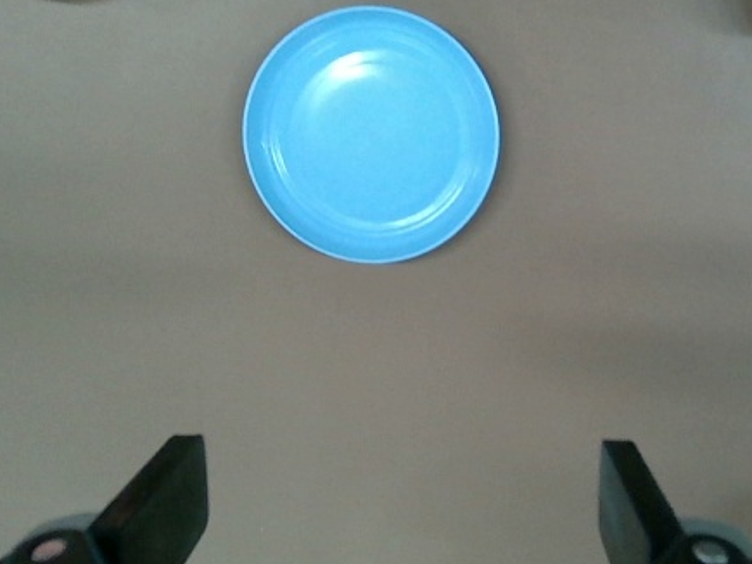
According to the wrist camera, the blue plate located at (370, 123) sits relative to the claw's center line at 3.4 in up.
The depth of the blue plate is 20.9 in.
The blue plate is positioned to the gripper's left.
